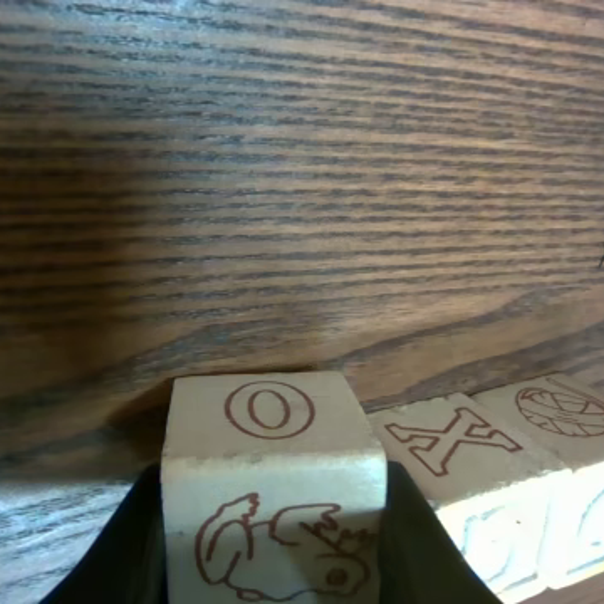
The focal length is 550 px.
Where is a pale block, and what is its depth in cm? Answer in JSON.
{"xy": [272, 450], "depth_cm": 7.7}
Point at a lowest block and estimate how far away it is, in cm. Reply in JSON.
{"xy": [489, 479], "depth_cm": 9.5}
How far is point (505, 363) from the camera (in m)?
0.126
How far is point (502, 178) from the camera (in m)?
0.109
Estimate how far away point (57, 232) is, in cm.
8.4
